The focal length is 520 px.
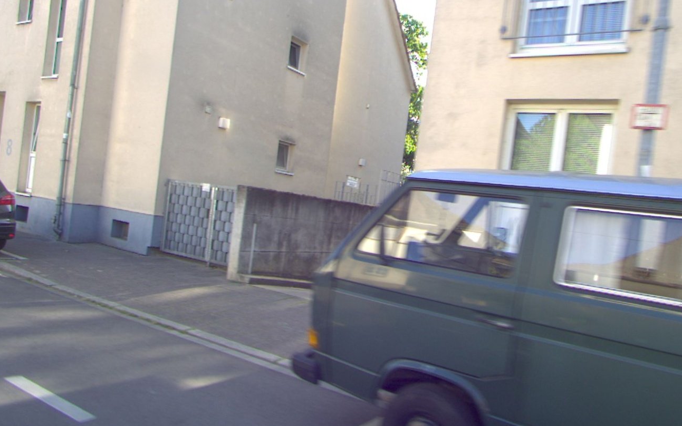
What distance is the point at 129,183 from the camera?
38.5ft

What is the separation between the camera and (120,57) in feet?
40.1

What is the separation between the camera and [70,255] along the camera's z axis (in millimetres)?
10312

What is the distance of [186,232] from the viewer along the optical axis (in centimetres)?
1095

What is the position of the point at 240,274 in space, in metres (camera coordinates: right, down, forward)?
(-1.72, 1.02, 9.12)

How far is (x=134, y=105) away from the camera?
11.8m

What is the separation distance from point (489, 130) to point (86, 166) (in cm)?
936

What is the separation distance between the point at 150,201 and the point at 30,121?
15.0ft

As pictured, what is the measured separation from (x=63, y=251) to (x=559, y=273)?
10.5 meters

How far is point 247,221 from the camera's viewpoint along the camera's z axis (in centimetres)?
916

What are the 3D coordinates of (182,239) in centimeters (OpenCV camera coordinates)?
(-326, 53, 1103)

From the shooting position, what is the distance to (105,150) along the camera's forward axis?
1231 centimetres

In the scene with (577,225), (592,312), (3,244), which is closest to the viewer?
(592,312)

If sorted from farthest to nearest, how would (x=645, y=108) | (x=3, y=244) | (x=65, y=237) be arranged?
(x=65, y=237) → (x=3, y=244) → (x=645, y=108)

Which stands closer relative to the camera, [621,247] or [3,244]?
[621,247]

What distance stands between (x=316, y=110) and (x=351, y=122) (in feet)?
9.34

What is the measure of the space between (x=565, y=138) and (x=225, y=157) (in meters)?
8.46

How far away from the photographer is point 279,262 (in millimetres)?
9925

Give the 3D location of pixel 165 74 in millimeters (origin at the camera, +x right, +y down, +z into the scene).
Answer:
(-3670, -2809, 11254)

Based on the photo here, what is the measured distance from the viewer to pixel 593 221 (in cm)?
264

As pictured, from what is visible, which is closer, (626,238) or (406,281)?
(626,238)

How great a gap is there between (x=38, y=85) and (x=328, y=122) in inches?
291
